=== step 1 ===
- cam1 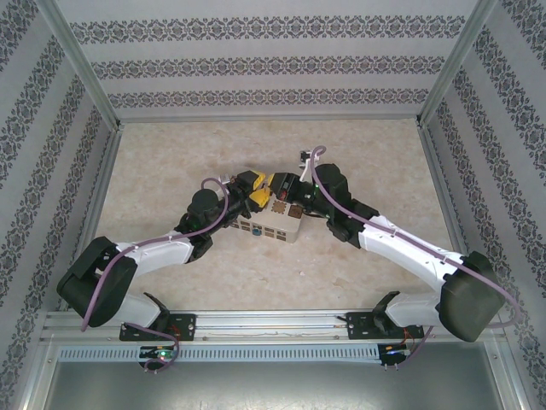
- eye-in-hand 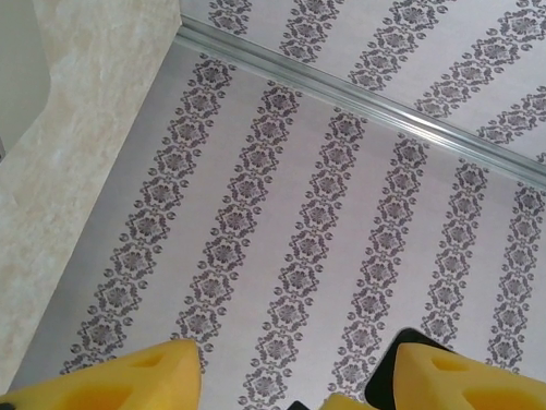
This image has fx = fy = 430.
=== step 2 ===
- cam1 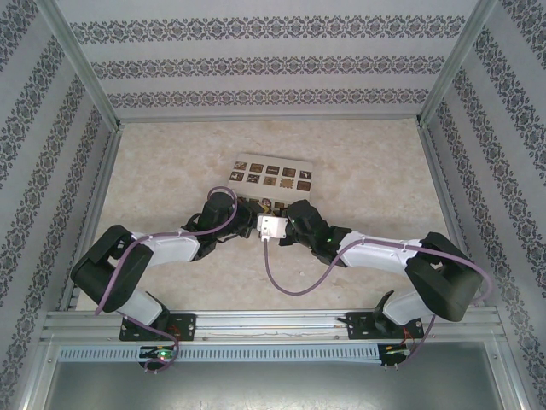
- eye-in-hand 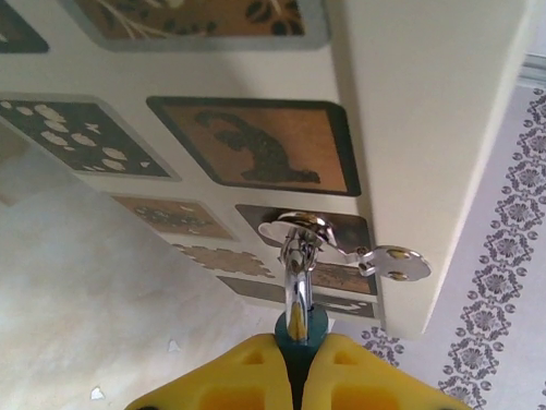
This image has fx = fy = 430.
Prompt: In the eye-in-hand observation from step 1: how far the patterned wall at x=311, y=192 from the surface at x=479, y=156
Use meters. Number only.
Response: 0.353

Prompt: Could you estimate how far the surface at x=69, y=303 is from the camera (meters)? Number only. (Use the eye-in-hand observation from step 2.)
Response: 0.162

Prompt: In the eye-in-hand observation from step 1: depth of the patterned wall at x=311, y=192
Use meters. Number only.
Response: 0.773

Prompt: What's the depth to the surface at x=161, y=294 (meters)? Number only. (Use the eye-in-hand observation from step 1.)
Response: 0.692

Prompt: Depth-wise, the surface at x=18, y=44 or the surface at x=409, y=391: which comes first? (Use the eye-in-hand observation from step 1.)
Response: surface at x=409, y=391

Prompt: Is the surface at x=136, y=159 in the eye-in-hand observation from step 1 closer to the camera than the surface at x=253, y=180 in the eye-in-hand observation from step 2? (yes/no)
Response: No.

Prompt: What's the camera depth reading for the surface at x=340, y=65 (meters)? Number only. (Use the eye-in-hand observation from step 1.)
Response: 0.759

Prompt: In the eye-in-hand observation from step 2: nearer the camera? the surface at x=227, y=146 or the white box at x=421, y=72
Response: white box at x=421, y=72

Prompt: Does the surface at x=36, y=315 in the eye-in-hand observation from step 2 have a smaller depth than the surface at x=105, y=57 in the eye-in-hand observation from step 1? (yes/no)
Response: Yes.

